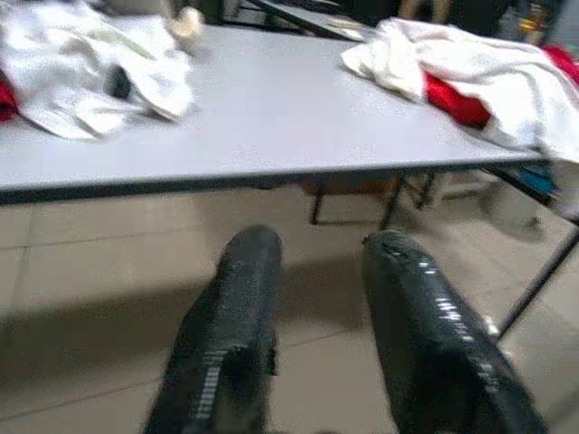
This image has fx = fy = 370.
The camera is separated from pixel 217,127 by 38.3 centimetres.
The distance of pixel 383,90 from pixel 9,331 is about 100.0 centimetres.
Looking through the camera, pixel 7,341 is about 85.8 centimetres away.
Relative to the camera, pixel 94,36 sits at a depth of 37.9 centimetres.
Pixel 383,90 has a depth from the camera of 61.8 centimetres.
